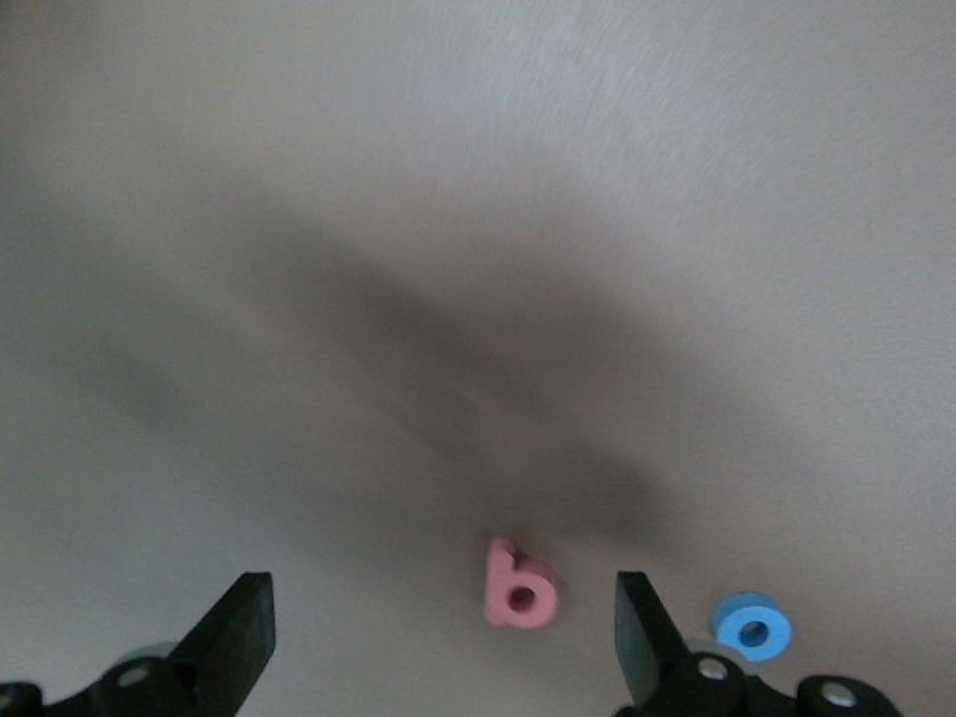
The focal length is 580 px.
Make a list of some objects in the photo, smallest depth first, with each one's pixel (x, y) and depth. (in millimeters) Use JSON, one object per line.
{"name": "blue ring", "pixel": [734, 613], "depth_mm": 202}
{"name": "pink letter b", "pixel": [522, 593], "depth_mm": 212}

